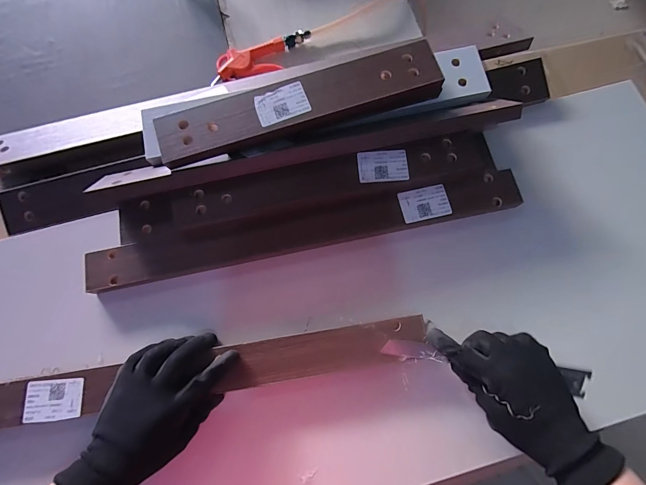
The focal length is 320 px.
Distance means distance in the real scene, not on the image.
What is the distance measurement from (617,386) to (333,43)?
70.6 cm

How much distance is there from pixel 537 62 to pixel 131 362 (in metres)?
0.618

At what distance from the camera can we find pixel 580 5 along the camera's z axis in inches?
57.06

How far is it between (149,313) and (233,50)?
1.635ft

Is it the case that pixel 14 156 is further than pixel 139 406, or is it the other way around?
pixel 14 156

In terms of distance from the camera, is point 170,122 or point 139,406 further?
point 170,122

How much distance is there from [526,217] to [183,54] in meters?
0.677

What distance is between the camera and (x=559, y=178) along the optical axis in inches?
17.14

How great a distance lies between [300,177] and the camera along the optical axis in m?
0.379

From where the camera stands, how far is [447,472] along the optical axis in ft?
1.088

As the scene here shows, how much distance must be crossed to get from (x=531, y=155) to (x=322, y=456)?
1.494 ft

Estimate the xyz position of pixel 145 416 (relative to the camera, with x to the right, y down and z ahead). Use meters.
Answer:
(-0.166, 0.163, 0.297)

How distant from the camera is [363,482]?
0.335 m

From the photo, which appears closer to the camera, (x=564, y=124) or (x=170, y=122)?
(x=170, y=122)

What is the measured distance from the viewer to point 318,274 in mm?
380

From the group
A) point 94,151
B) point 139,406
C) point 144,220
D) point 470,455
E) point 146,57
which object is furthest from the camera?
point 146,57

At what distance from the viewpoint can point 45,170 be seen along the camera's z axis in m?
0.422

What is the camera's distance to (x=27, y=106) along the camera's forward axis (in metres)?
0.602

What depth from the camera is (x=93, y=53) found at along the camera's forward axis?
62.6 centimetres

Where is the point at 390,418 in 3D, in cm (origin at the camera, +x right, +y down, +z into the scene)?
(7.3, 19.1, 34.5)

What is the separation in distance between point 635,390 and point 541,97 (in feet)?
1.262

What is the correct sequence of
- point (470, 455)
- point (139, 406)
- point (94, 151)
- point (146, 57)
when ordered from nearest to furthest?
point (139, 406) < point (470, 455) < point (94, 151) < point (146, 57)

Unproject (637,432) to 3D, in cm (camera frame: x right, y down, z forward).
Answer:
(117.5, 71.1, 118.3)
